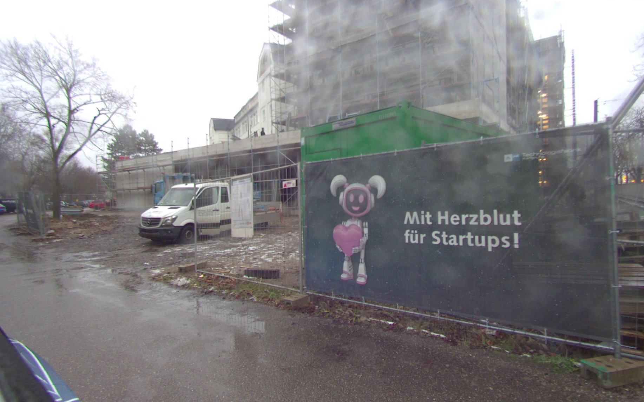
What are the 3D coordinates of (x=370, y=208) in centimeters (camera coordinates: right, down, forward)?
(60, 10, 432)

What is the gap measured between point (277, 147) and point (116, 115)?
401 inches

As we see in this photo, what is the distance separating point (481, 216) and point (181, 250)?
10.1 m

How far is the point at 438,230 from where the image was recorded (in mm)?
3763

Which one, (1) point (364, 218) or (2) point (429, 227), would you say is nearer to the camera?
(2) point (429, 227)

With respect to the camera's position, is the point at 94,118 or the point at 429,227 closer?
the point at 429,227

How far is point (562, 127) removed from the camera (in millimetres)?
61740

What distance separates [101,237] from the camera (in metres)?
15.9

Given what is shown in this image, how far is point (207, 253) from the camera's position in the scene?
417 inches

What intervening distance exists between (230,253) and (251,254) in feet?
2.18

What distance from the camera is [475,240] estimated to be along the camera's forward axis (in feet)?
11.4

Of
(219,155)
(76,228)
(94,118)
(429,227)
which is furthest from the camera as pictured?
(219,155)

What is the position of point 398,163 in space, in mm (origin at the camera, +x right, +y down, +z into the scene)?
(894, -419, 4093)

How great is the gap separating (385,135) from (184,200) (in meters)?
11.7

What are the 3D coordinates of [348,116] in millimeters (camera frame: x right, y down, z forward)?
(459, -1395, 5934)

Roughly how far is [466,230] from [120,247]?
1217cm

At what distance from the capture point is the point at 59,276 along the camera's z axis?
7441mm

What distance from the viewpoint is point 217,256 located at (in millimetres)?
9858

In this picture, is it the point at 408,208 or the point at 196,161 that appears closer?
the point at 408,208

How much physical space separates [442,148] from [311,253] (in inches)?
196

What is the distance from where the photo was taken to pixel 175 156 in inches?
1304

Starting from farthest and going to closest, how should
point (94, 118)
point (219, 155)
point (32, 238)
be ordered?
point (219, 155) → point (94, 118) → point (32, 238)

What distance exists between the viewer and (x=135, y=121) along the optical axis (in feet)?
68.4
